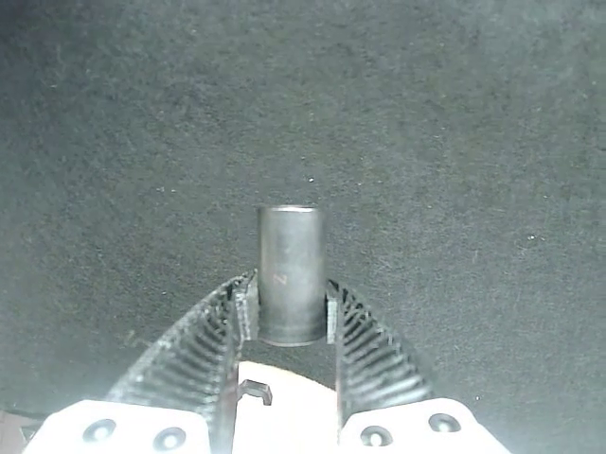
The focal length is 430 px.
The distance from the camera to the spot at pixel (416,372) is 9.2 centimeters.
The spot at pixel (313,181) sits 19.7 centimeters from the camera.
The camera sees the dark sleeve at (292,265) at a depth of 11.7 centimeters.
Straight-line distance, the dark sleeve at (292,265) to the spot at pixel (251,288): 1.5 centimeters.
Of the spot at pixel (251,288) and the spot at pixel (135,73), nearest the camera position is the spot at pixel (251,288).
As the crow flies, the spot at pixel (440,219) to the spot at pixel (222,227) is 10.3 centimeters.
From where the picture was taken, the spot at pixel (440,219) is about 20.1 centimeters away.
